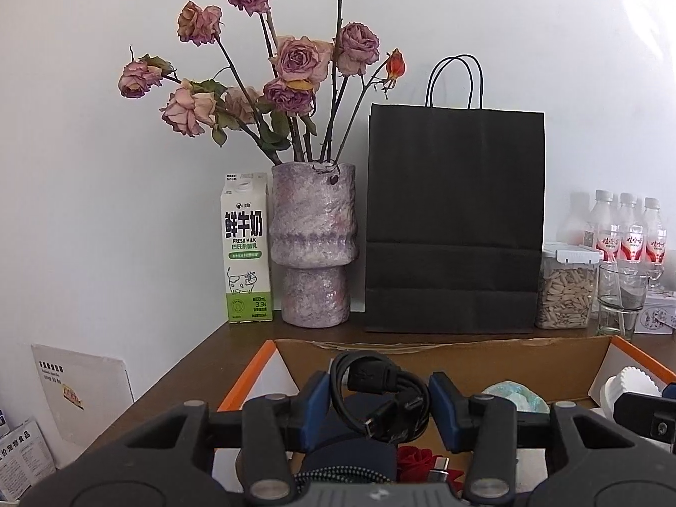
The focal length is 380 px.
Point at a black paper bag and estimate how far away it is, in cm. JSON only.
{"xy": [454, 218], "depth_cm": 51.1}
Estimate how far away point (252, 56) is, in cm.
55.4
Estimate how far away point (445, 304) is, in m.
0.532
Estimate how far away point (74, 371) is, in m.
0.731
